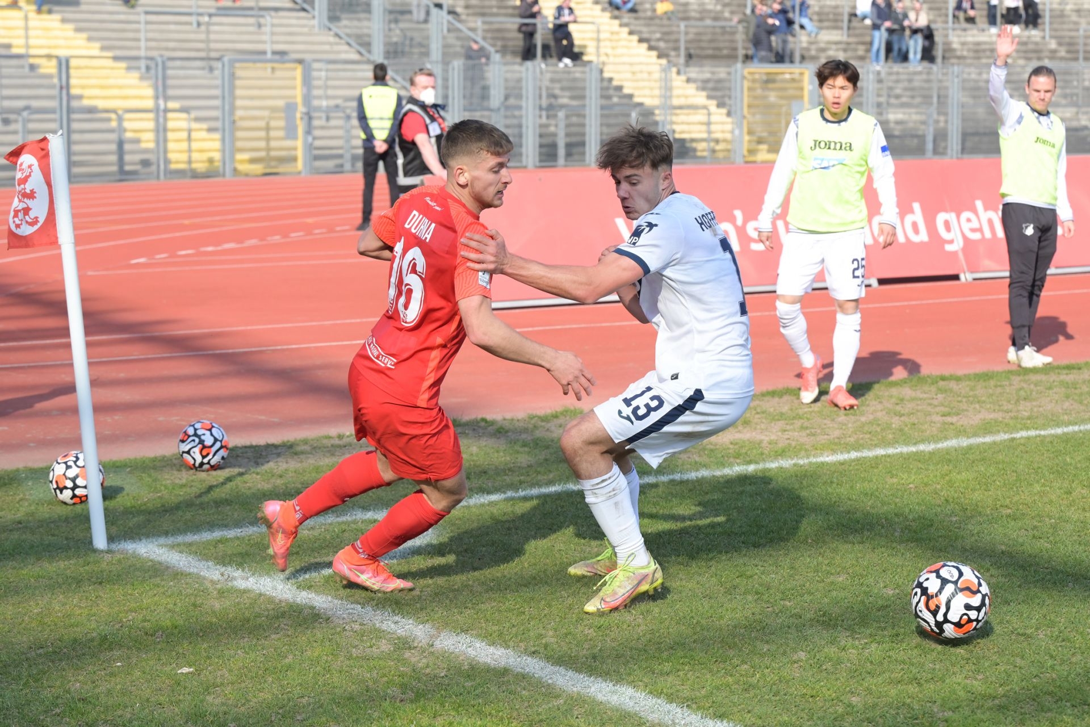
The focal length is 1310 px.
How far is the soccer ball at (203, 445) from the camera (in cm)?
752.3
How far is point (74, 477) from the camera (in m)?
6.906
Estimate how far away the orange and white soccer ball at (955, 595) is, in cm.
480.9
